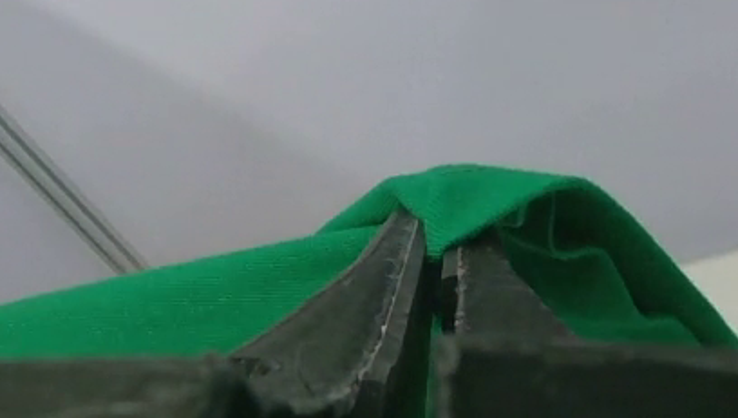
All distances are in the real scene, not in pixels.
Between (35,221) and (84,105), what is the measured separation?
0.634 ft

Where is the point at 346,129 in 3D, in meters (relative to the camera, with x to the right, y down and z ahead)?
(-0.024, -0.096, 0.931)

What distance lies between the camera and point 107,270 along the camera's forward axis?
1.198 metres

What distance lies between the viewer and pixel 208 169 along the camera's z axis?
41.07 inches

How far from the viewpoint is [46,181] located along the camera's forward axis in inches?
44.61

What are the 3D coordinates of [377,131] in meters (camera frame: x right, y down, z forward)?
(0.012, -0.093, 0.919)

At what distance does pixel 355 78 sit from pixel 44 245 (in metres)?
0.530

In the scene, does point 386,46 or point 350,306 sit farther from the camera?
point 386,46

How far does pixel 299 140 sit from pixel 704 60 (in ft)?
1.582

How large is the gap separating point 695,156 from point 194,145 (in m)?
0.617

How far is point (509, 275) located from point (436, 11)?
73.0cm

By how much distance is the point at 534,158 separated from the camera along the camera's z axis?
0.872 metres

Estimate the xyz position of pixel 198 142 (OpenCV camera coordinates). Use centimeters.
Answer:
(-21.4, -8.8, 102.0)

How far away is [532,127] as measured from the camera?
33.35 inches

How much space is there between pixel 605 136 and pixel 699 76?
122mm

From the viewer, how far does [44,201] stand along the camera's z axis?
45.17 inches

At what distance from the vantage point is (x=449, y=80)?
84.5 cm

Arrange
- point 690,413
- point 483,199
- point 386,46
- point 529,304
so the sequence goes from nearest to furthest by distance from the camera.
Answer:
point 690,413 → point 529,304 → point 483,199 → point 386,46

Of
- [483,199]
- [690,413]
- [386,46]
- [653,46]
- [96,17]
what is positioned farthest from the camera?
[96,17]

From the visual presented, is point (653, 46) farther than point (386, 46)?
No

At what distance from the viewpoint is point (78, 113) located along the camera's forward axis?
105.0cm

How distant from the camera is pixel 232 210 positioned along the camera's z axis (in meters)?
1.080

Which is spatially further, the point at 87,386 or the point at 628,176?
the point at 628,176
